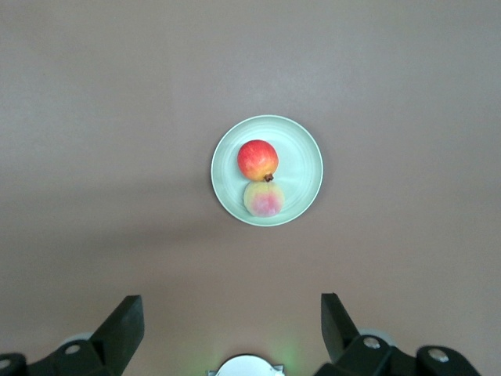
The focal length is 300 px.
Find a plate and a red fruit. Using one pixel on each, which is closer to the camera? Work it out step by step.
Plate: pixel (298, 174), depth ≈ 62.7 cm
Red fruit: pixel (256, 158), depth ≈ 54.9 cm
Depths: 54.9 < 62.7
Closer to the camera: red fruit
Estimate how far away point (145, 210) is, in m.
0.636
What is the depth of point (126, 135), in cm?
60.4
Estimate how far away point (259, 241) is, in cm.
65.9
